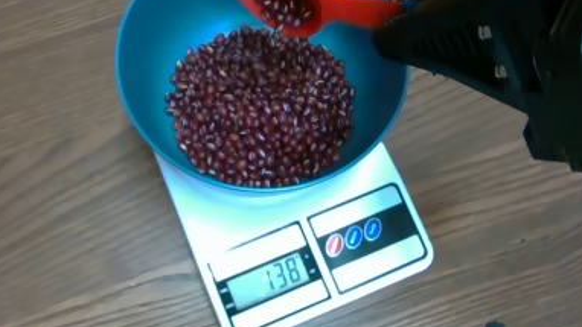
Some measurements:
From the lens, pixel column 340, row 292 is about 33.0 centimeters away.
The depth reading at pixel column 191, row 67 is 33.7 centimeters.
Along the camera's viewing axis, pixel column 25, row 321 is 31.4 centimeters out.
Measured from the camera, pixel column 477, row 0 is 18.3 centimeters away.
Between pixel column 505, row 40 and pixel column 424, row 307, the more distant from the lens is pixel column 424, row 307.
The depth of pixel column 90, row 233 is 33.9 centimeters.
